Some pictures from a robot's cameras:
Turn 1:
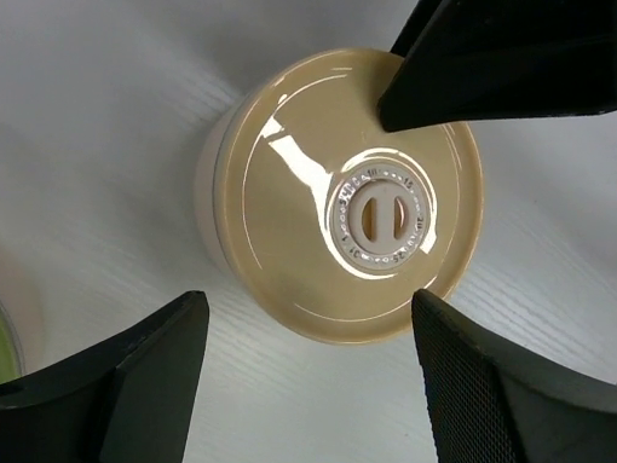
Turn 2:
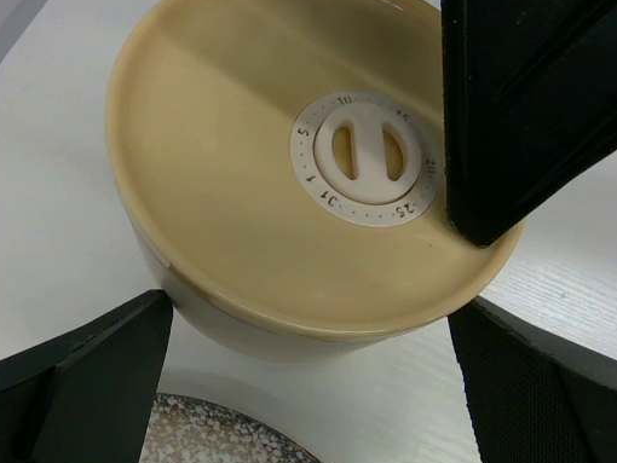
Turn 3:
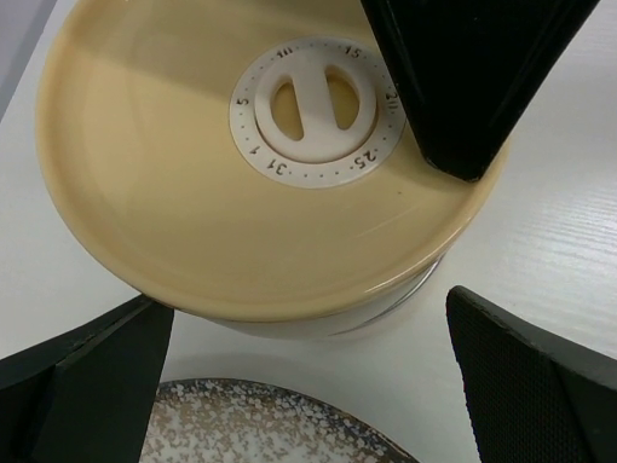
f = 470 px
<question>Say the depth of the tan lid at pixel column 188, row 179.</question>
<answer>11.3 cm</answer>
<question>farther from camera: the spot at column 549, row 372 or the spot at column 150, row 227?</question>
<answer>The spot at column 150, row 227</answer>
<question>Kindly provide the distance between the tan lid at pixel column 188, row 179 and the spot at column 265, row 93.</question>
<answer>2.9 cm</answer>
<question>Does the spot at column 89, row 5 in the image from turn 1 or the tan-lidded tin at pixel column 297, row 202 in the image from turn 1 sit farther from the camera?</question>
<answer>The spot at column 89, row 5 in the image from turn 1</answer>
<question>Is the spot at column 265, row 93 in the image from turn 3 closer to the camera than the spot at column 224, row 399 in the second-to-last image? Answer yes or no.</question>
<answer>Yes</answer>
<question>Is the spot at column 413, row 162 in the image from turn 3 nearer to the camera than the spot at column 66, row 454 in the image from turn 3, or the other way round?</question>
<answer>The spot at column 66, row 454 in the image from turn 3</answer>
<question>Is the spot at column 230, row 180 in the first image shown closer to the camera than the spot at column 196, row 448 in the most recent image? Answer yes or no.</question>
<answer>Yes</answer>
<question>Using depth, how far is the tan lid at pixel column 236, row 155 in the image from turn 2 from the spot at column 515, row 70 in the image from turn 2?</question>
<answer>6.6 cm</answer>
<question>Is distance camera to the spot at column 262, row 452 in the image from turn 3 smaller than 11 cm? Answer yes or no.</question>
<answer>No</answer>
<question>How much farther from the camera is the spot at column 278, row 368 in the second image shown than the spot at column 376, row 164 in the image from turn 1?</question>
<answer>6.8 cm</answer>
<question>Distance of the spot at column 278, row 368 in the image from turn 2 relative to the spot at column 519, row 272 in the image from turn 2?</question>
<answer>14.5 cm</answer>
